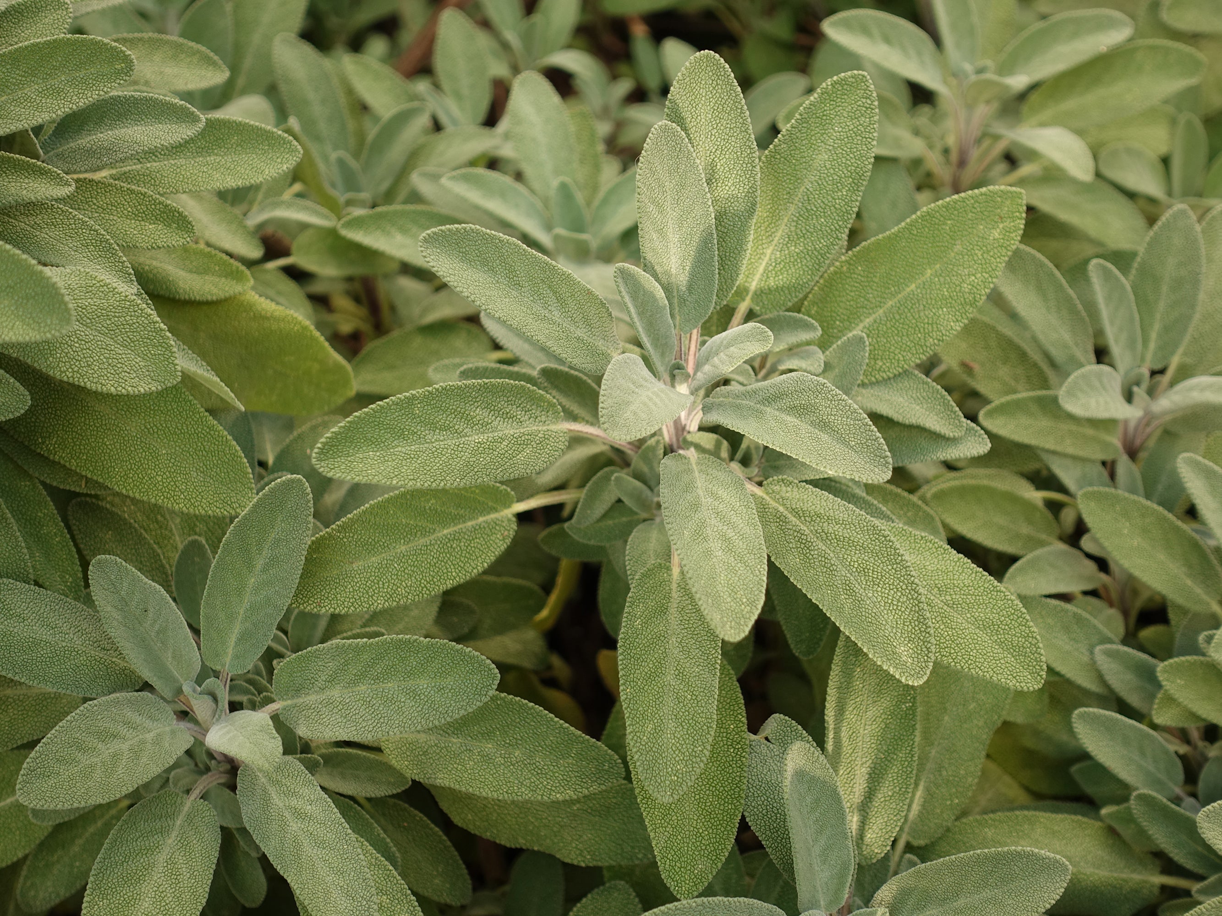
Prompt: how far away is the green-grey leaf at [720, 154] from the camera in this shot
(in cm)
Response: Around 32 cm

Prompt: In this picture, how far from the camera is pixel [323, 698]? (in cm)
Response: Around 31 cm

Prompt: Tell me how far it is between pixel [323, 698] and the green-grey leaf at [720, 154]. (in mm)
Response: Around 162 mm

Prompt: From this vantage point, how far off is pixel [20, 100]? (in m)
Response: Around 0.30 m

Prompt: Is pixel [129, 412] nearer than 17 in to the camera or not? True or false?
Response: True

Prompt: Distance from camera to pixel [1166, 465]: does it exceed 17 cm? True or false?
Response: True

